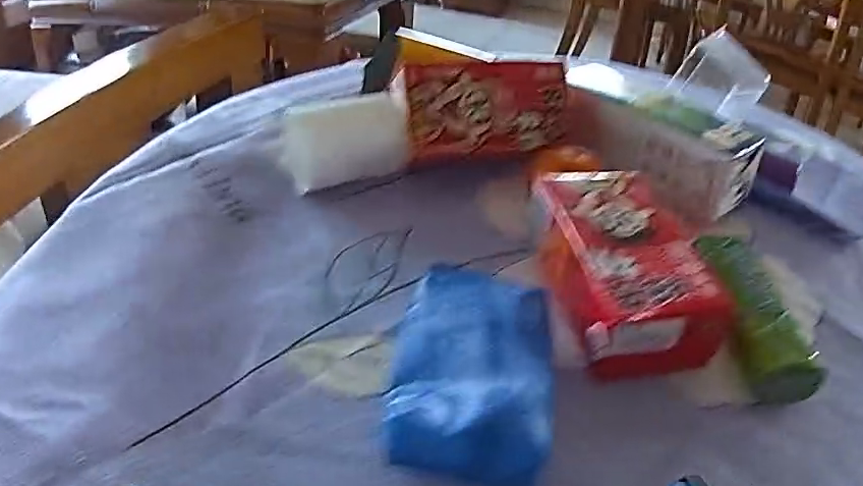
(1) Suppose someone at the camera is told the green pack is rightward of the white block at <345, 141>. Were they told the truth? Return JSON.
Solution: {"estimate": "yes"}
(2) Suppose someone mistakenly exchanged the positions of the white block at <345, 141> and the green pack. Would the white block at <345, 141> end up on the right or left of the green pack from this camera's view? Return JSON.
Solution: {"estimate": "right"}
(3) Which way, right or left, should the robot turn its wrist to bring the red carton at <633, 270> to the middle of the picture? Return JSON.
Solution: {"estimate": "right"}
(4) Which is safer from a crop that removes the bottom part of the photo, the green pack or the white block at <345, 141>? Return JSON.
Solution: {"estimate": "the white block"}
